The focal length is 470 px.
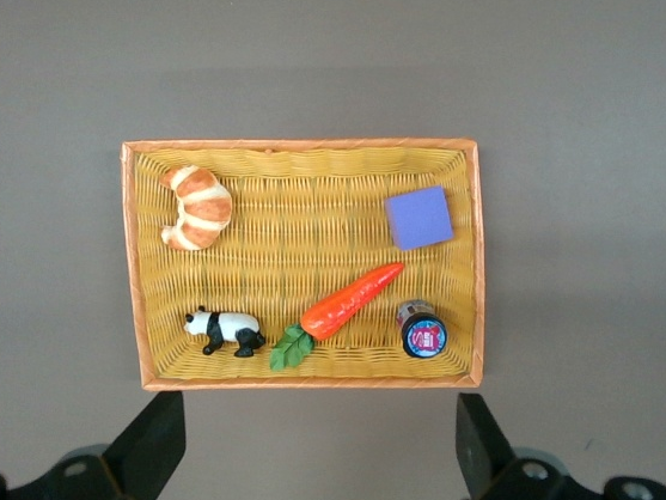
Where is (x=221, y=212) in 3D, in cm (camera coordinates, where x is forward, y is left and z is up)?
(53.6, 12.7, 4.3)

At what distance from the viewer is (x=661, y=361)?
1.931 ft

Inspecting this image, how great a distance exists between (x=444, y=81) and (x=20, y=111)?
0.519 m

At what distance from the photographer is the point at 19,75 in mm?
569

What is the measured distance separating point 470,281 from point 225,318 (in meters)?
0.293

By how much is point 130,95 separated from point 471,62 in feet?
1.370

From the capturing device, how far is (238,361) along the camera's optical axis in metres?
0.574

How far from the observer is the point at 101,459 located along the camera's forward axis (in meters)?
0.113

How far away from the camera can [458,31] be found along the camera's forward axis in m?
0.552

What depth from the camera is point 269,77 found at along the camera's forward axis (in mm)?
563

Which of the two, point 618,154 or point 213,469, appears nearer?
point 618,154

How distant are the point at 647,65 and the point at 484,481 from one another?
24.66 inches

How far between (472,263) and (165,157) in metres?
0.371

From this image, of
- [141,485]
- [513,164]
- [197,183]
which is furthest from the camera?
[513,164]

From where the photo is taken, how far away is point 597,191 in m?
0.568

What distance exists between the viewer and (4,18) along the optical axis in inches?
22.14

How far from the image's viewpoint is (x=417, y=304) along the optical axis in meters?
0.560

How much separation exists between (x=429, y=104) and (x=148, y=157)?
0.338 m

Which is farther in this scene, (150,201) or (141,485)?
(150,201)

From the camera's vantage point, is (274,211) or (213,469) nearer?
(274,211)

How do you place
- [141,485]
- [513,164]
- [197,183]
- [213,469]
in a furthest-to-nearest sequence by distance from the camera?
1. [213,469]
2. [513,164]
3. [197,183]
4. [141,485]

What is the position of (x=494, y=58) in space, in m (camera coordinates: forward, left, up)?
(0.554, -0.197, 0.234)

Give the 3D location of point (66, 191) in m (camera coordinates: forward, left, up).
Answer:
(0.583, 0.331, 0.072)
